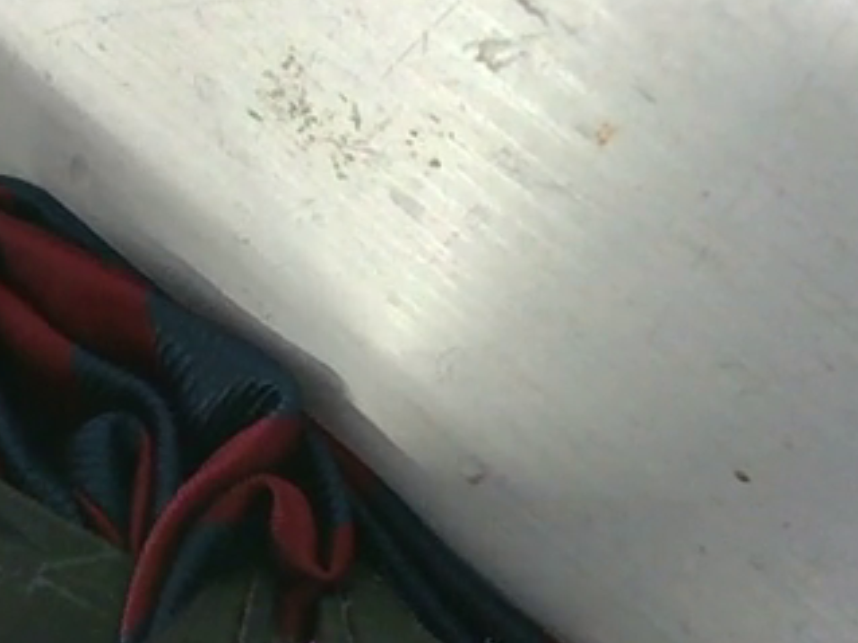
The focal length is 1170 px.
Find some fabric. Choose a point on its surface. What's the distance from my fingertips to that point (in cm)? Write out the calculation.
Where the fingertips would meet: pixel (295, 556), depth ≈ 14.9 cm
Fabric: pixel (14, 340), depth ≈ 13.4 cm
Ahead = object depth − fingertip depth = 13.4 − 14.9 = -1.5 cm
Right of the fingertips ≈ -3.2 cm
Down from the fingertips ≈ -2.7 cm
Distance = √(ahead² + right² + down²) = √((-1.5)² + (-3.2)² + (-2.7)²) = 4.4 cm
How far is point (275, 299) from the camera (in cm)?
12.0
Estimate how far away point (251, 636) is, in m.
0.11
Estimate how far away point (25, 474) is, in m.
0.13
